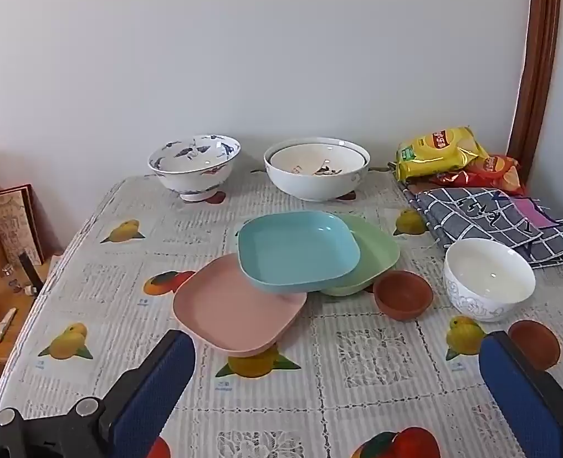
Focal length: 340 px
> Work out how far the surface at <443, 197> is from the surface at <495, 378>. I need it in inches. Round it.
20in
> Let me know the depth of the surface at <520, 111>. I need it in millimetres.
651mm
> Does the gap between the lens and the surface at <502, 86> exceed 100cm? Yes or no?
no
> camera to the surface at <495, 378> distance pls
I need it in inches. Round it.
3in
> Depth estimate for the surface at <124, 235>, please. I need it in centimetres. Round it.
54cm
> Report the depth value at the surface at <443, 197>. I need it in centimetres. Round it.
52cm
